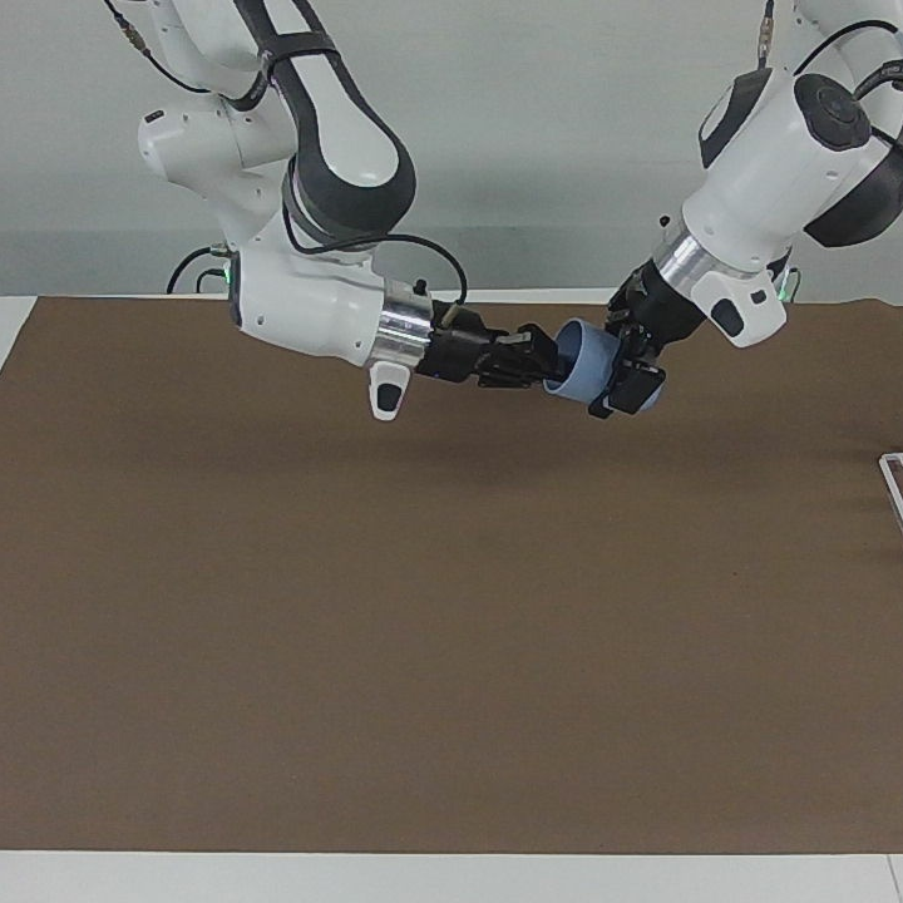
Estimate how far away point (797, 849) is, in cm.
78.5
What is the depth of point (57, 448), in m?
1.060
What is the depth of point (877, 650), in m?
0.906
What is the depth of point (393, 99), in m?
1.617
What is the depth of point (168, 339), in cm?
118.0
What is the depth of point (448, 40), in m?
1.519
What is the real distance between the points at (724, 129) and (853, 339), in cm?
69.5
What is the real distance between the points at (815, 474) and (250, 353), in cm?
83.9
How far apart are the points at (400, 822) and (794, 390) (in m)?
0.791
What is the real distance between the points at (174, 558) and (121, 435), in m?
0.224
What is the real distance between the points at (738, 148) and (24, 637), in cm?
91.8
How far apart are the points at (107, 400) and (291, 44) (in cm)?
66.6
